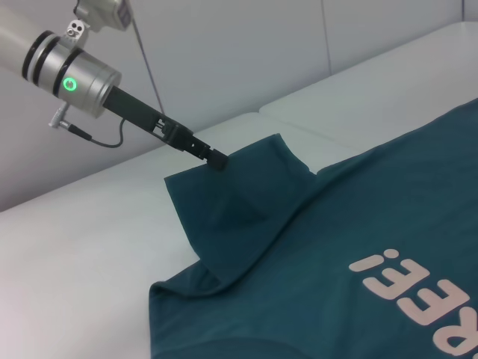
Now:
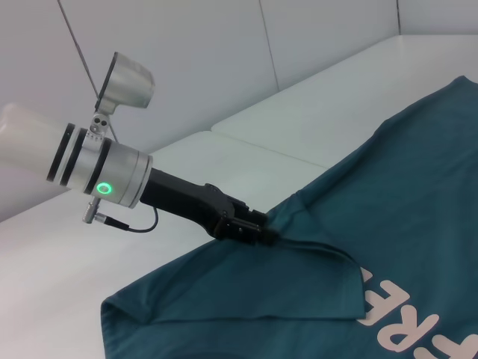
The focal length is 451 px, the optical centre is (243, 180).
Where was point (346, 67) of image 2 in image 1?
[404, 53]
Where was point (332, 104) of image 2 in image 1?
[388, 91]
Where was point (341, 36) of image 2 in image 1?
[400, 20]
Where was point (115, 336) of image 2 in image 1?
[161, 311]
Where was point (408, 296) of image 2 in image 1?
[468, 297]
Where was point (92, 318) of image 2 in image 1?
[138, 292]
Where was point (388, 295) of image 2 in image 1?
[446, 294]
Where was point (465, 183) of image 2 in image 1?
out of view
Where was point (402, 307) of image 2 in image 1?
[462, 308]
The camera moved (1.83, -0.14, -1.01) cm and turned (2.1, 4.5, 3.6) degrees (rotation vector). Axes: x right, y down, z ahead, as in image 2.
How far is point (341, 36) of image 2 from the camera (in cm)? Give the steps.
Match in image 1: (400, 20)
Lens distortion: small
With the camera's turn undone = (400, 20) rotated by (-2.1, -4.5, -3.6) degrees = (350, 34)
Shift in x = 350 - 341 = 9 px, too small to triangulate
Depth by eye ≈ 109.9 cm
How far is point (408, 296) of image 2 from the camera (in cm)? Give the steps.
Match in image 1: (468, 297)
Lens distortion: small
With the camera's turn undone = (468, 297) rotated by (-2.1, -4.5, -3.6) degrees = (434, 297)
Shift in x = 434 - 408 = 26 px
Pixels from centre = 434 - 243 = 191 px
Depth = (focal length * move right - pixels from centre * move ahead) / shift = (451 * 1.83 - 191 * (-1.01)) / 26 = (825.33 - (-192.91)) / 26 = 1018.24 / 26 = 39.2 cm
